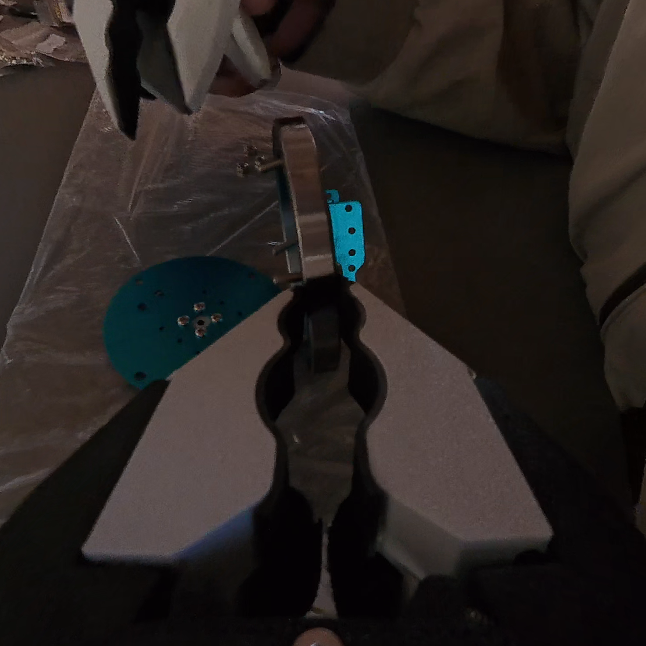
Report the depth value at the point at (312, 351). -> 15.2 cm from the camera.
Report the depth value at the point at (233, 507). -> 6.9 cm from the camera.
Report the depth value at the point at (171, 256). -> 23.5 cm from the camera.
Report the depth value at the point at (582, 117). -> 31.8 cm from the camera.
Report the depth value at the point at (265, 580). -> 15.2 cm from the camera.
